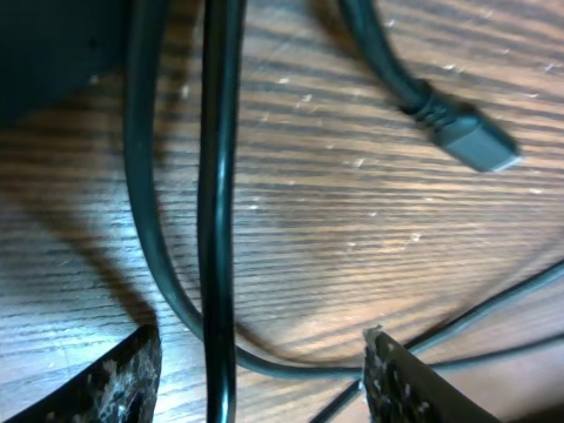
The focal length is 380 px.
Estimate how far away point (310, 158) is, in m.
0.079
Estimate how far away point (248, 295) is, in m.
0.101
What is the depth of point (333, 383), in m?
0.157
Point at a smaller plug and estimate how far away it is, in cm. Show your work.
Position in the image: (467, 134)
Edges: (448, 152), (479, 112)
Size in the image = sqrt((479 - 448)**2 + (152 - 112)**2) = 51 px
Physical size ~ 1.1 cm
Depth = focal length * physical size / size in the image = 380 * 1.1 / 51 = 8.2 cm
